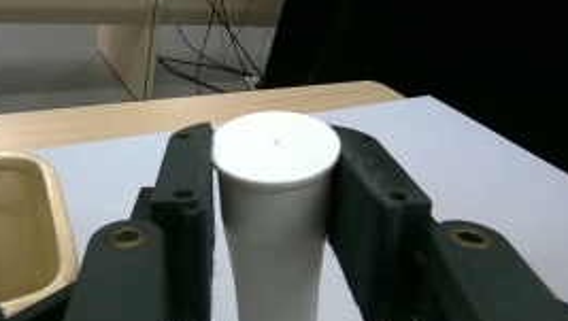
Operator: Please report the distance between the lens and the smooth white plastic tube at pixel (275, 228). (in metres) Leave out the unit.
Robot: 0.095
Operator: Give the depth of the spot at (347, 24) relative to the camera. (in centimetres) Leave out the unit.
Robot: 145.8
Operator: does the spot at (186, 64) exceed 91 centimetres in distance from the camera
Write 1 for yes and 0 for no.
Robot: 1
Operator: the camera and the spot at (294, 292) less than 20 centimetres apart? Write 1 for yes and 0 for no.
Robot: 1
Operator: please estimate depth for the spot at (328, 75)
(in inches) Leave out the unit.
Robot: 61.0
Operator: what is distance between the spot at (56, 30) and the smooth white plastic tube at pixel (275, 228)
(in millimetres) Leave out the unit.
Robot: 2576
